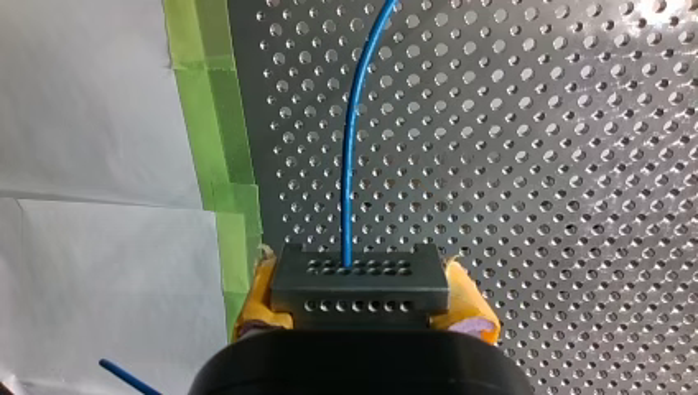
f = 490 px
(1) Need to know how much deeper the spot at 40,250 is than the perforated bench at 534,165. No need to be exact.
Solution: 11 centimetres farther.
(2) Which is at less depth: the spot at 550,167 or the spot at 147,186?
Solution: Pretty sure it's the spot at 550,167.
(3) Tell me if the spot at 491,160 is nearer to the camera than 20 centimetres.
Solution: no
(4) If I'm looking through this camera, how far away is the spot at 647,241? No need to be exact.
Solution: About 39 centimetres.
(5) Let me know the depth of the spot at 93,91. No need to be exact.
Solution: 41 centimetres, roughly.
